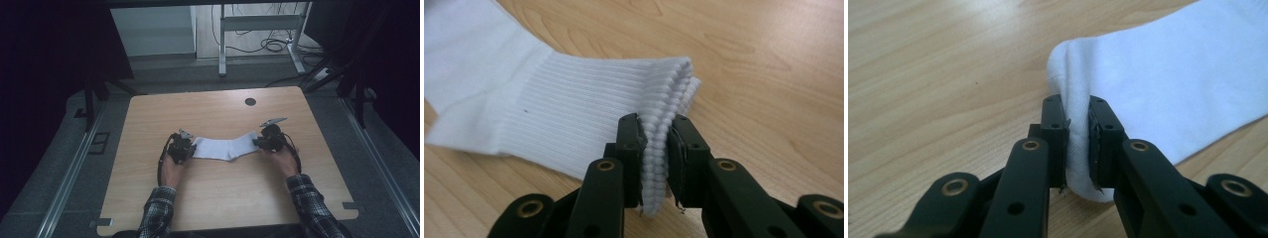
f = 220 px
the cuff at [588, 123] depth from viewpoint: 11.8 cm
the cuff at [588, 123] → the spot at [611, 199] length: 6.7 cm
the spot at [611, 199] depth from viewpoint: 5.6 cm
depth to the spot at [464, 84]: 14.7 cm
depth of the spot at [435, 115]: 14.7 cm
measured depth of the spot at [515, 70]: 14.9 cm
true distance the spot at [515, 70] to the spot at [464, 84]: 3.6 cm
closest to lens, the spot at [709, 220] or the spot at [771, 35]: the spot at [709, 220]
